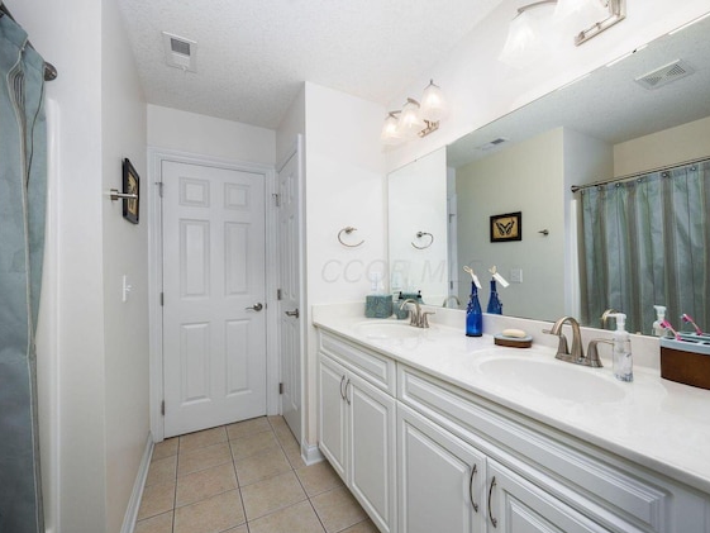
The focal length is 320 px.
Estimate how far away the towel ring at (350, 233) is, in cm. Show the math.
Edge pixels: (336, 239), (364, 239)
True span ≈ 18.7 cm
Span in the image = 364 - 336 = 28 px
Depth = focal length * true span / span in the image = 320 * 18.7 / 28 = 213.7 cm
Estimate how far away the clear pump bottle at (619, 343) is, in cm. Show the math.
Edge pixels: (619, 312), (623, 381)
True span ≈ 20.2 cm
Span in the image = sqrt((623 - 619)^2 + (381 - 312)^2) = 69 px
Depth = focal length * true span / span in the image = 320 * 20.2 / 69 = 93.7 cm
